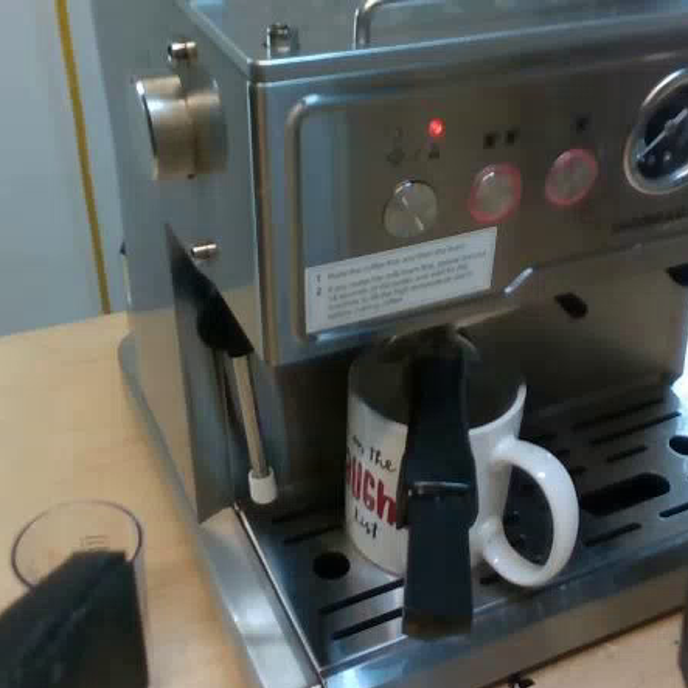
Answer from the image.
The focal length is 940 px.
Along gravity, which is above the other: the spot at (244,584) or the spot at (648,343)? The spot at (648,343)
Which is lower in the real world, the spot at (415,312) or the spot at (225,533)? The spot at (225,533)
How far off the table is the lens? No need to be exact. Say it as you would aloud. Four hundred thirteen millimetres
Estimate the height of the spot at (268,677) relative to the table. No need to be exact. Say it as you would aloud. Fifty-two millimetres
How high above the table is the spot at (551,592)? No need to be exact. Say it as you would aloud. Fifty-five millimetres
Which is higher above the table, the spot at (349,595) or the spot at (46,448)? The spot at (349,595)
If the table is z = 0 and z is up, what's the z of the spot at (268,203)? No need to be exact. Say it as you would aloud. Two hundred eighty-three millimetres
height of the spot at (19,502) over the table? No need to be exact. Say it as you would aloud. Zero millimetres
